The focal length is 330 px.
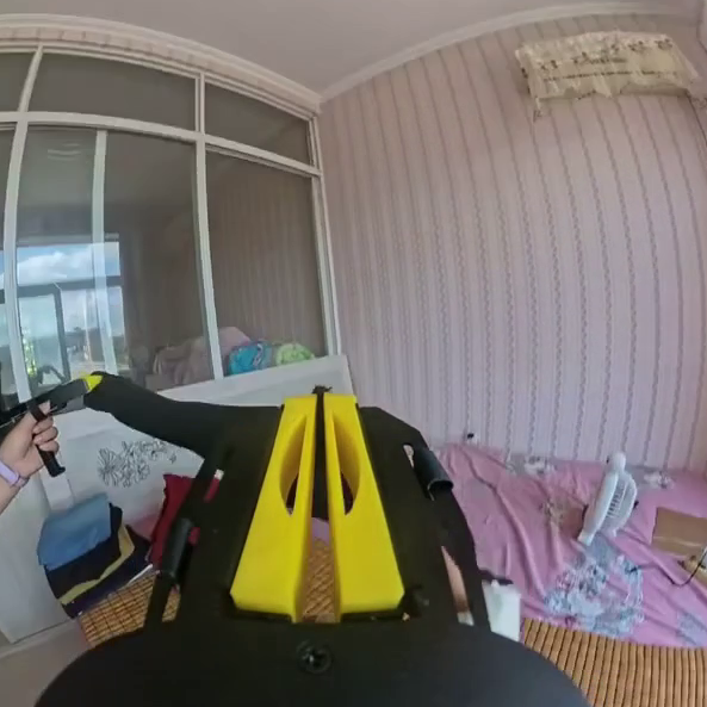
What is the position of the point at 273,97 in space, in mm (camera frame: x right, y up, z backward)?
(-550, 2004, -2145)

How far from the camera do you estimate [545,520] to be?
1255mm

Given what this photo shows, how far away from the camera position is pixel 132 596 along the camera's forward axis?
2.761ft

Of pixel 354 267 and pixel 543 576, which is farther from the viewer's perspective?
pixel 354 267

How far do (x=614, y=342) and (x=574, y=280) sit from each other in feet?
1.431

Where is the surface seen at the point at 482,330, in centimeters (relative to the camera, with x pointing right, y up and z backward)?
(87.0, 16.4, -219.2)

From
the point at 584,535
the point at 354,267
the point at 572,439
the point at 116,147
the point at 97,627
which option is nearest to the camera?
the point at 97,627

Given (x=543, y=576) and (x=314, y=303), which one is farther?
(x=314, y=303)

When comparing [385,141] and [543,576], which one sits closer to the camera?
[543,576]

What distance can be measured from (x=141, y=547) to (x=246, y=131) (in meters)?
2.604

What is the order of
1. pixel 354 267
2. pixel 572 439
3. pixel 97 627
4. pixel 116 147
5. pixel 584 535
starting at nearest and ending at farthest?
1. pixel 97 627
2. pixel 584 535
3. pixel 116 147
4. pixel 572 439
5. pixel 354 267

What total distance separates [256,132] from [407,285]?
5.217ft

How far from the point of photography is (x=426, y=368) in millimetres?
2474

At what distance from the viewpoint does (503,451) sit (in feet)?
6.560

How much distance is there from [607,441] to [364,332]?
1.952 m

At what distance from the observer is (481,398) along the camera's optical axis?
2246mm

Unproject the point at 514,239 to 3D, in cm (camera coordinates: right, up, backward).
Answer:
(102.0, 73.4, -195.2)

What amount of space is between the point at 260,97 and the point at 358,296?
69.30 inches

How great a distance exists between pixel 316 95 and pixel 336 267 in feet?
5.047

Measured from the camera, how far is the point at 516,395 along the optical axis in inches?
82.27

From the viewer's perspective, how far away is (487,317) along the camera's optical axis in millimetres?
2160

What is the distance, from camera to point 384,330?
2.631 m

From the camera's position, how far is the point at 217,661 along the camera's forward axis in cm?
3.6
